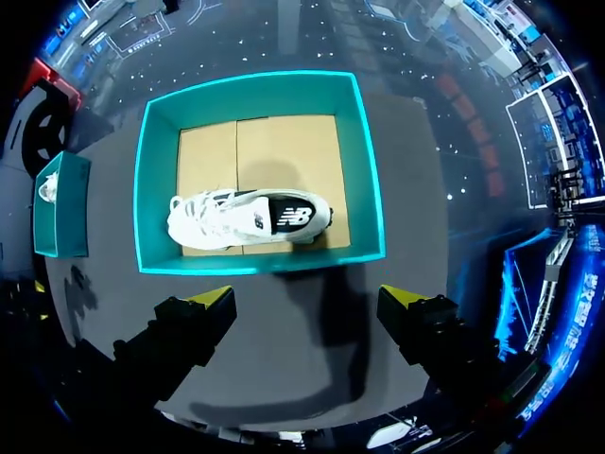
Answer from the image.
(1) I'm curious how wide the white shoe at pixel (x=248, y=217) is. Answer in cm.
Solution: 8.1 centimetres
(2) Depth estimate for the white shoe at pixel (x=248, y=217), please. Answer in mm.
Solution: 278 millimetres
